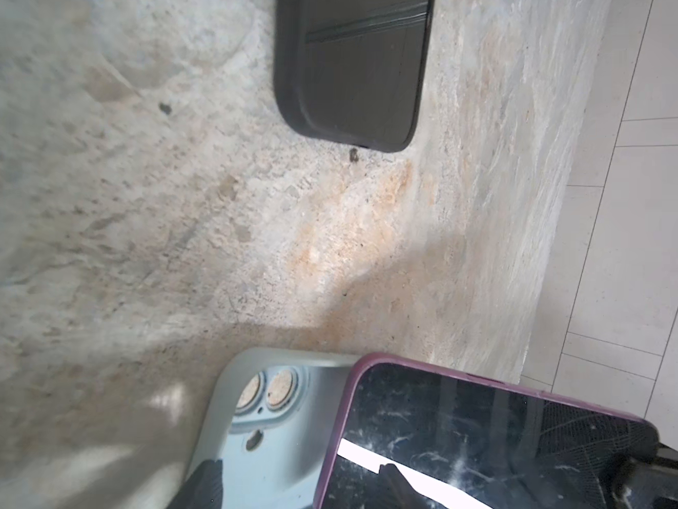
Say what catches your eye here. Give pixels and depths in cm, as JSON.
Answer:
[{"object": "case", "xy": [268, 459], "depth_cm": 12.2}]

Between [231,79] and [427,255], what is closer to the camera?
[231,79]

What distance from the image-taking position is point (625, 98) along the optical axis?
62.7 centimetres

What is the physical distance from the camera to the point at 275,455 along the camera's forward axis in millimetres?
125

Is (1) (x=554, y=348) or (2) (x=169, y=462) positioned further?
(1) (x=554, y=348)

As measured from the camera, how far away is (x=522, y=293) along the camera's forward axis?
49.0 cm

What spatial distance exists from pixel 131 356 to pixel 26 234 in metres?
0.034

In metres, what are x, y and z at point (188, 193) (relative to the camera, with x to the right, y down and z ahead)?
(-0.039, -0.014, 0.084)

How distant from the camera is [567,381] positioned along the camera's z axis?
0.653 metres

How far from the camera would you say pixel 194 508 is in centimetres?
6.6

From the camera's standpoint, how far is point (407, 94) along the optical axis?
14.6 cm

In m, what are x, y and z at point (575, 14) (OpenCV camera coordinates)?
(0.241, -0.230, 0.408)

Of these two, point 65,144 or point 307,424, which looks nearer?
point 65,144

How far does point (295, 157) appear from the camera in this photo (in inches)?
4.44

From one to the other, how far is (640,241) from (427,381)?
2.130ft

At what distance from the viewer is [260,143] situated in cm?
10.0

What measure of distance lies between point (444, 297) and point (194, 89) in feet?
0.681

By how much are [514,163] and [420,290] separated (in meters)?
0.180
